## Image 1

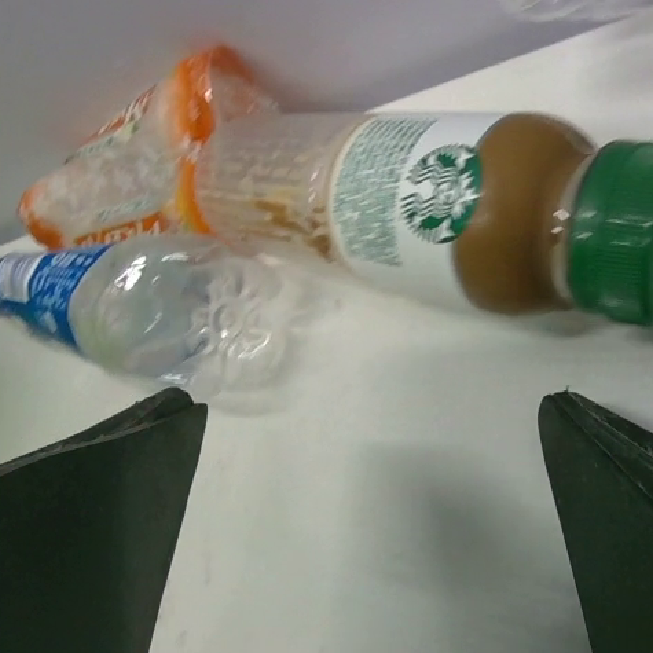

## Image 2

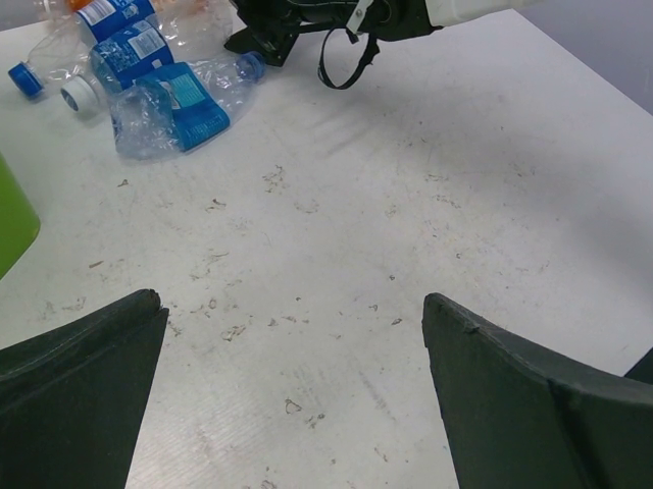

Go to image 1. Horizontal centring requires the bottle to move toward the left.
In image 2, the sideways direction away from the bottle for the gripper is right.
